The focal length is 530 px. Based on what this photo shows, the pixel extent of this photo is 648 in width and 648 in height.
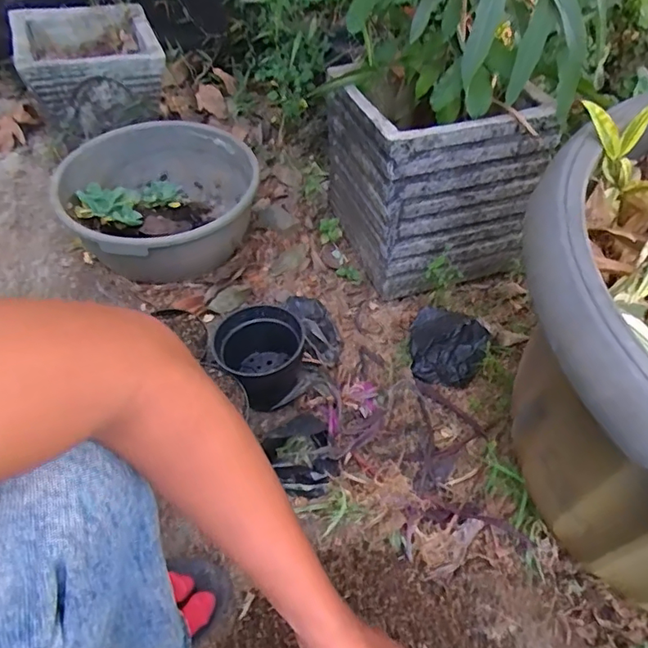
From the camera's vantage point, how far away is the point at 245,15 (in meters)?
1.472

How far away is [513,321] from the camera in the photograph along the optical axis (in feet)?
3.319

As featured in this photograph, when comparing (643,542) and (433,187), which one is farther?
(433,187)

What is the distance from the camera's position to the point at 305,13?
1292 millimetres

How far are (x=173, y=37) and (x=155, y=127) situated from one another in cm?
72.0

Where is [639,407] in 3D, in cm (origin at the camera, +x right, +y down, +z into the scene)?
(21.5, 5.7, 36.2)

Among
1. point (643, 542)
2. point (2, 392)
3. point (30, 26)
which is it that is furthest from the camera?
point (30, 26)

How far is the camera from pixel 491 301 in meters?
1.046

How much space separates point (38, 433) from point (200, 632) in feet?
1.739

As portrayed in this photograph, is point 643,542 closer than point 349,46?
Yes

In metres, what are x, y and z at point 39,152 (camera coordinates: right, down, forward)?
(-0.766, -0.462, 1.431)

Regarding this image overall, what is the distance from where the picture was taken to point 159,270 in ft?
3.275

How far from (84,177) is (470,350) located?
920 millimetres

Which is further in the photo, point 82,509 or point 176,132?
point 176,132

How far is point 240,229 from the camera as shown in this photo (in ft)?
3.335

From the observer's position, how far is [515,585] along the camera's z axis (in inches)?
28.35

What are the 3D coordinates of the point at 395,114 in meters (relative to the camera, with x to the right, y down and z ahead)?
(0.134, -0.390, 0.992)

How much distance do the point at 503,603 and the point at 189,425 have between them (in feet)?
1.895

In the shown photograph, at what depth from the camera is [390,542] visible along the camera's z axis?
0.729m

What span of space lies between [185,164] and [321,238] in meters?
0.359

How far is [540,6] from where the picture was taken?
2.329 ft

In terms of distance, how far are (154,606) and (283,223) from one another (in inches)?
33.41

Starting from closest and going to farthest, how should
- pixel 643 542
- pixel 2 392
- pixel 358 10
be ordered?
pixel 2 392 < pixel 643 542 < pixel 358 10
